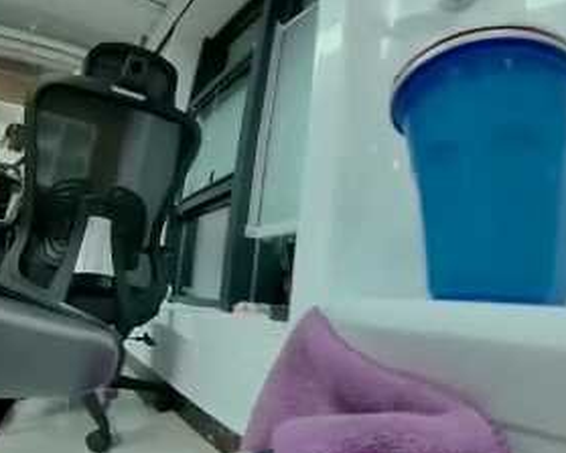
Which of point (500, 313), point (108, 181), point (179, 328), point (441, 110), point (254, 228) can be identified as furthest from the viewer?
point (254, 228)

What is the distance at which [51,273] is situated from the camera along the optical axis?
723 millimetres

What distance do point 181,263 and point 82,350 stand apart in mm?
2099

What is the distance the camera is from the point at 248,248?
54.43 inches

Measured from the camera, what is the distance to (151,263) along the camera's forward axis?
94.7cm

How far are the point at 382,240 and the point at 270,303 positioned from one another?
126.6 centimetres

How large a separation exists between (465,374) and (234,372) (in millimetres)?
757

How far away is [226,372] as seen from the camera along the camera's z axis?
0.76 meters

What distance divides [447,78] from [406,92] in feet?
0.06

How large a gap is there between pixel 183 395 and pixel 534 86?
1130 mm

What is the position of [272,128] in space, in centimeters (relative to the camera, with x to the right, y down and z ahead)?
(-5.0, -47.1, 149.7)

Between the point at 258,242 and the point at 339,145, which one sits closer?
the point at 339,145

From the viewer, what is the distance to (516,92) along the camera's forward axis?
7.1 centimetres

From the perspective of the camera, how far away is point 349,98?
176mm

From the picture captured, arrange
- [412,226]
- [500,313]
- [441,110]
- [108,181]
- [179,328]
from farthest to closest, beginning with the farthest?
1. [179,328]
2. [108,181]
3. [412,226]
4. [441,110]
5. [500,313]

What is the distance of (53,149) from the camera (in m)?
0.75

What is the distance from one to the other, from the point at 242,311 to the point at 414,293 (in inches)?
41.81

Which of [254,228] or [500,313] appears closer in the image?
[500,313]

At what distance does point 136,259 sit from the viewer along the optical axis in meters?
0.91

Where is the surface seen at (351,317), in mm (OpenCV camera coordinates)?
(29, 37, 121)

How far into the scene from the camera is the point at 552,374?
0.171ft

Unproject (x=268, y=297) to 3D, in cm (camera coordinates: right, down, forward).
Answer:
(-6.7, 32.3, 137.7)

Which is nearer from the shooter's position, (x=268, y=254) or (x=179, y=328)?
(x=179, y=328)
